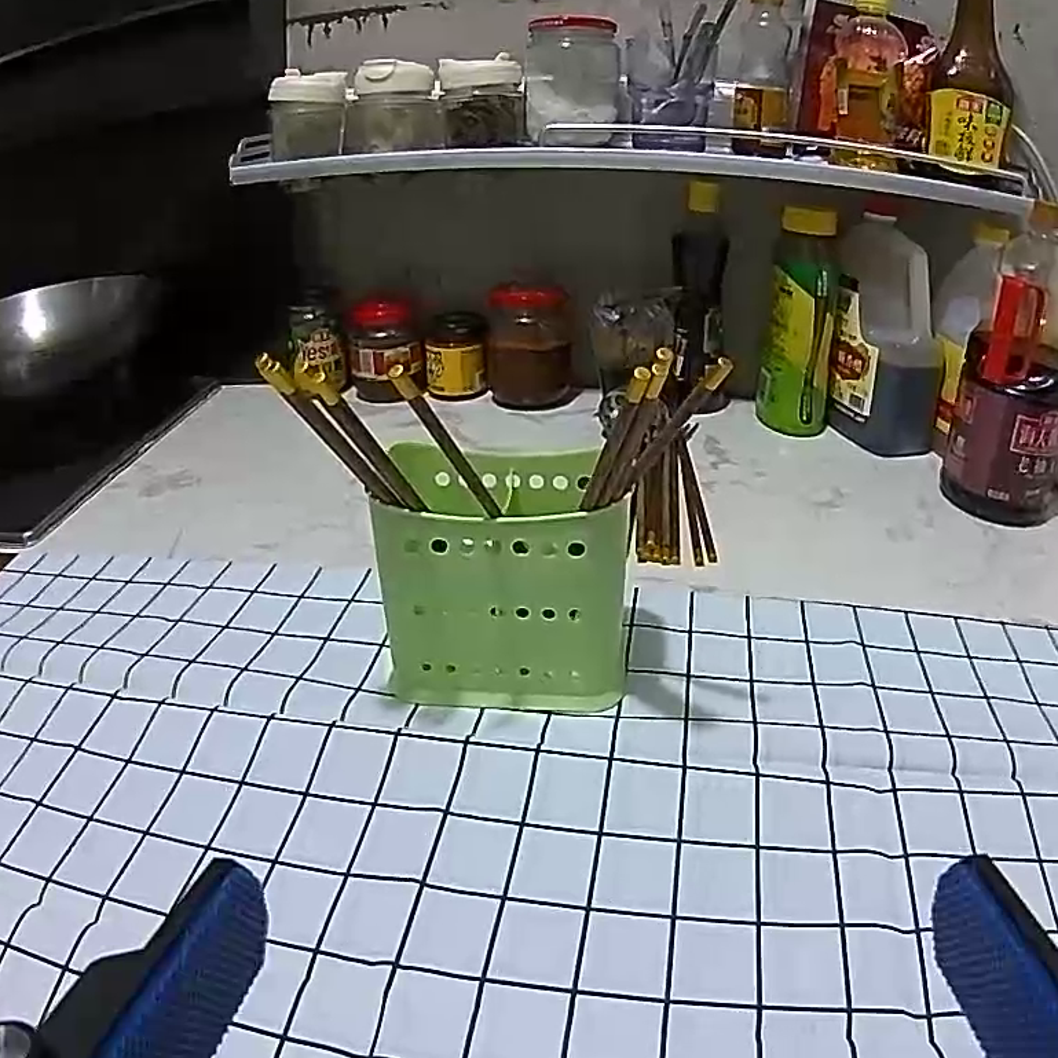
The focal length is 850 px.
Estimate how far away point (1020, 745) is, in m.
0.471
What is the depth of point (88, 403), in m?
0.790
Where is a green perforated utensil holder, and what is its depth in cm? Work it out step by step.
Position in the image: (504, 608)
Edge pixels: (495, 706), (501, 455)
Size in pixels = √((501 − 495)² + (706 − 455)²) = 251 px
True size ≈ 14.8 cm
Distance from the camera = focal length × true size ÷ size in pixels = 850 × 14.8 ÷ 251 = 50.1 cm
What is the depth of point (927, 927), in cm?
36.7
